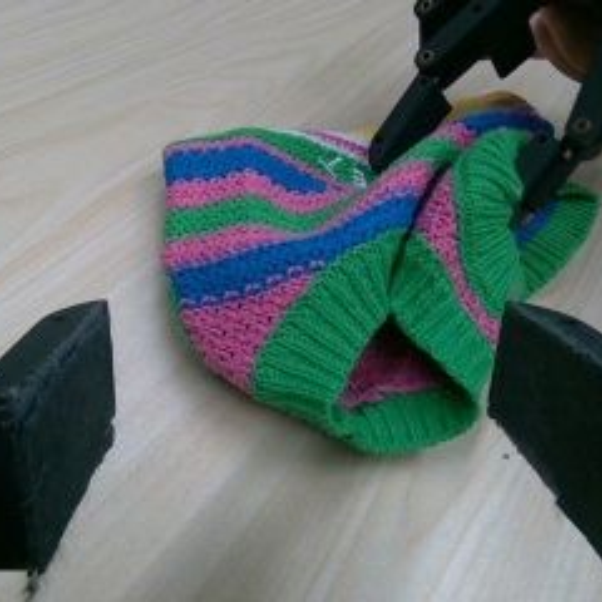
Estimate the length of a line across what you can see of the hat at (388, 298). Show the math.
Real size ≈ 8.5 cm
Edge pixels: (372, 177), (409, 450)
Size in pixels = sqrt((409 - 372)^2 + (450 - 177)^2) = 275 px
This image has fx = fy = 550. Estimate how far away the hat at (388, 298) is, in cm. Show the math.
Distance from the camera = focal length * real size / size in pixels = 550 * 8.5 / 275 = 17.0 cm
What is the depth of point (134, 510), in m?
0.14
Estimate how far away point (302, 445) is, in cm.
16.1
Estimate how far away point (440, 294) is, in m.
0.16
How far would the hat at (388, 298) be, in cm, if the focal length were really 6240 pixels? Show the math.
Distance from the camera = focal length * real size / size in pixels = 6240 * 8.5 / 275 = 192.9 cm
